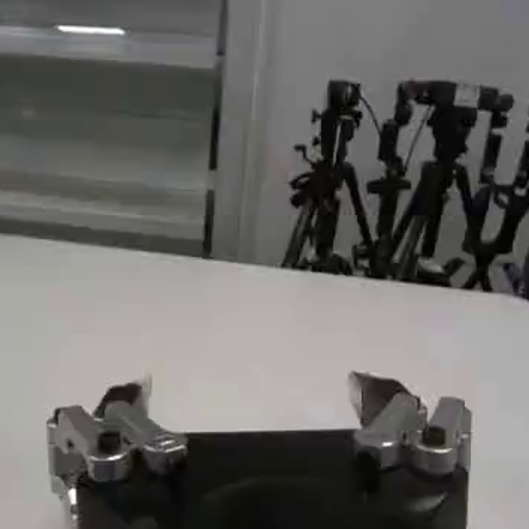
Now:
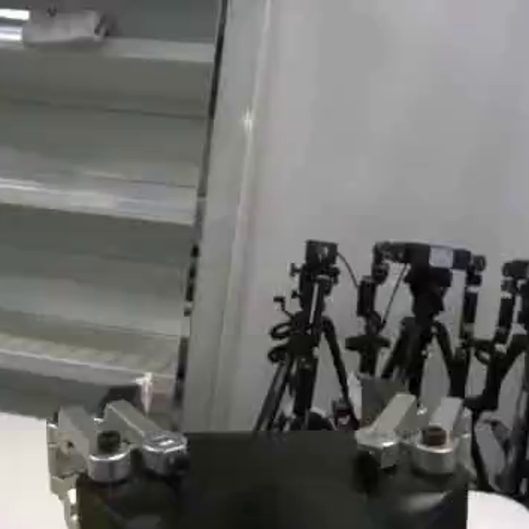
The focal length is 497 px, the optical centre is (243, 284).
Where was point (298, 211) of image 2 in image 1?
[317, 57]
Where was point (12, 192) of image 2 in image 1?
[24, 41]
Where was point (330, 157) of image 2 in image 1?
out of view
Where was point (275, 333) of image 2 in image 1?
[296, 184]
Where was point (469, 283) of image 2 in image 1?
[494, 125]
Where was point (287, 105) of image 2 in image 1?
out of view
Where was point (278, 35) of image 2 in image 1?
out of view
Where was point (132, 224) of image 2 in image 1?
[147, 78]
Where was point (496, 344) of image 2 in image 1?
[516, 188]
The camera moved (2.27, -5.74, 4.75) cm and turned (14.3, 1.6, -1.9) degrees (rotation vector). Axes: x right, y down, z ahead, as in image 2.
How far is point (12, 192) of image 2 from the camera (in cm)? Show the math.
Match in image 1: (24, 41)
Lens distortion: small
With the camera's turn undone = (24, 41) rotated by (-14.3, -1.6, 1.9) degrees = (32, 172)
Disparity in x = 32 - 12 = 20 px
Pixels from centre = 32 - 243 = -211 px
Depth = (focal length * move right - pixels from centre * move ahead) / disparity = (497 * 2.27 - (-211) * 4.75) / 20 = (1128.19 - (-1002.25)) / 20 = 2130.44 / 20 = 106.5 cm
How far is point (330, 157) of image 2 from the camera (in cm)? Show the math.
Match in image 1: out of view, so can't triangulate
Estimated depth ~ 155.2 cm
